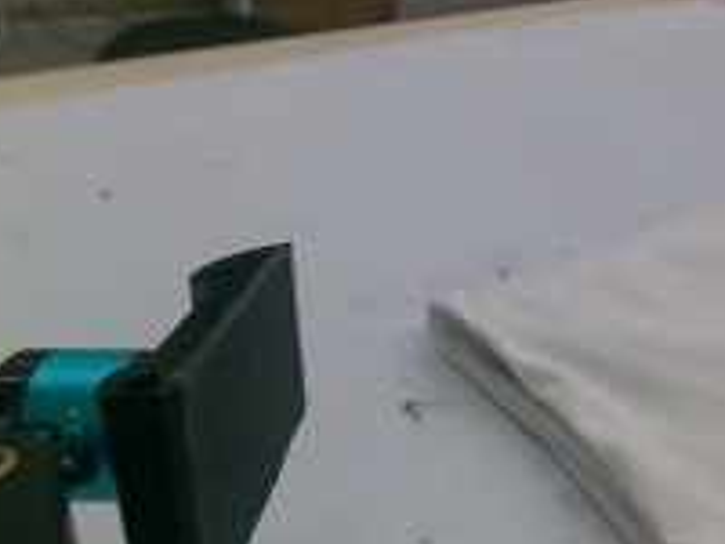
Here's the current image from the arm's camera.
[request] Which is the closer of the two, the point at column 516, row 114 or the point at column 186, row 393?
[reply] The nearer one is the point at column 186, row 393.
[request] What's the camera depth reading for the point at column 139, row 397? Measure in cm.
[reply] Approximately 7.4 centimetres.
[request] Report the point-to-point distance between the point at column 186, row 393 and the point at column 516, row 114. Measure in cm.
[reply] Estimated: 35.2 centimetres.
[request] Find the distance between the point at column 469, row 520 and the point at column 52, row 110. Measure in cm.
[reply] The distance is about 27.2 centimetres.
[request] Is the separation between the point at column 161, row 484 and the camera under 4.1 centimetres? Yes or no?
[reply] No
